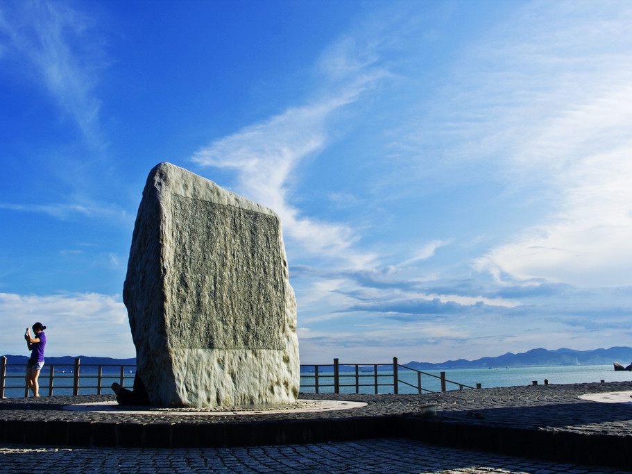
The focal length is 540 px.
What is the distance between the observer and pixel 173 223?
351 inches

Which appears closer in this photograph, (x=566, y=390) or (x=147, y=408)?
(x=147, y=408)

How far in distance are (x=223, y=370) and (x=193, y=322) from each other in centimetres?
95

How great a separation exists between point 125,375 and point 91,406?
5.89 m

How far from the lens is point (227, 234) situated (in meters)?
9.64

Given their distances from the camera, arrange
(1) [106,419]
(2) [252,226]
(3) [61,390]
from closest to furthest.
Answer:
(1) [106,419]
(2) [252,226]
(3) [61,390]

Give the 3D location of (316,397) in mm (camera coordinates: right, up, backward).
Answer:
(12, -3688, -12516)

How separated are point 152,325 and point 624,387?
11.4m

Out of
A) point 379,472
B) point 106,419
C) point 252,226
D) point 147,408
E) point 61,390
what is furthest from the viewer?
point 61,390

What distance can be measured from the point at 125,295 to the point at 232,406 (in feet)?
8.89

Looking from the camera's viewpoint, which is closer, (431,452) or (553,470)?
(553,470)

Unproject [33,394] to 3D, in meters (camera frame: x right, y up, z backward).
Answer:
(-5.95, -3.32, -11.40)

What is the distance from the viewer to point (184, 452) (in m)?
5.39

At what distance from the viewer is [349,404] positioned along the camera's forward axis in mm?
9740

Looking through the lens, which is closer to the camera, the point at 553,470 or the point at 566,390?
the point at 553,470

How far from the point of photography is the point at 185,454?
525 centimetres

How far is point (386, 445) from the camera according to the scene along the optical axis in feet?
19.0

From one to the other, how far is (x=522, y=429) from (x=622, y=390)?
9.10 metres

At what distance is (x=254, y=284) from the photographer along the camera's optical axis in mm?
9794

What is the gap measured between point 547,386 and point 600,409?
7.65 m

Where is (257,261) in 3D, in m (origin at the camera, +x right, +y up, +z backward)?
(-1.08, -0.45, -9.95)

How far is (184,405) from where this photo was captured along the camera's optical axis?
819cm

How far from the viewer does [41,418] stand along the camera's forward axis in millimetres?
6549
